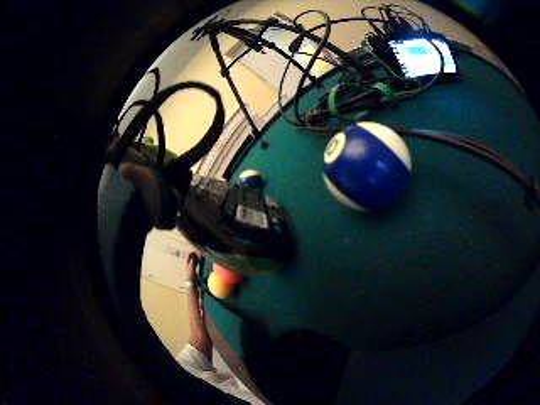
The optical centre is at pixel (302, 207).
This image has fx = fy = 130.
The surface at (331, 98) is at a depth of thirteen centimetres.
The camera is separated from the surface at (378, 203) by seven centimetres.
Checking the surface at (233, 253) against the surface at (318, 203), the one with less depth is the surface at (233, 253).
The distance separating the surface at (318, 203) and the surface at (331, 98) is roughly fourteen centimetres.
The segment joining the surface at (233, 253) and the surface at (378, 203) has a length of eleven centimetres.
